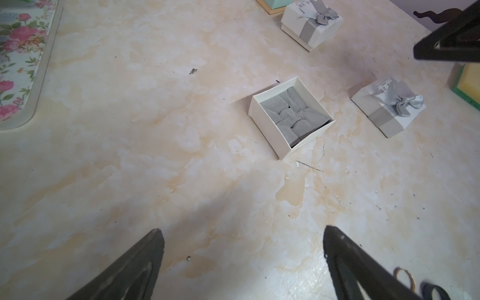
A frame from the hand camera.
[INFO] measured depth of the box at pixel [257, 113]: 8 inches.
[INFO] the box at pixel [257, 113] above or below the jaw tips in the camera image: Above.
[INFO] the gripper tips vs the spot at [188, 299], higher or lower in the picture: Higher.
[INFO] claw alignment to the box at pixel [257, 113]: 1 inch to the right, then 1 inch up.
